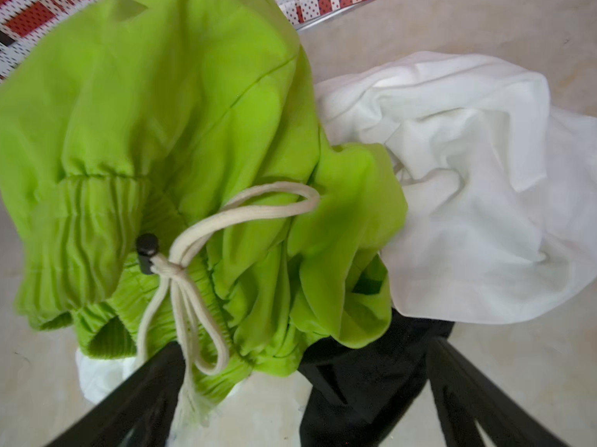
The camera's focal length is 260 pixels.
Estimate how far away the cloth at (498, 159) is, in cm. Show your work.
Physical size ≈ 17.5 cm
Edges: (457, 55), (557, 306)
Size in the image = √((557 − 457)² + (306 − 55)²) = 270 px
Depth = focal length × physical size / size in the image = 260 × 17.5 / 270 = 16.9 cm
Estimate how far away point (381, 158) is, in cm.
14.5
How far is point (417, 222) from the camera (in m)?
0.177
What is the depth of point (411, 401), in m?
0.175
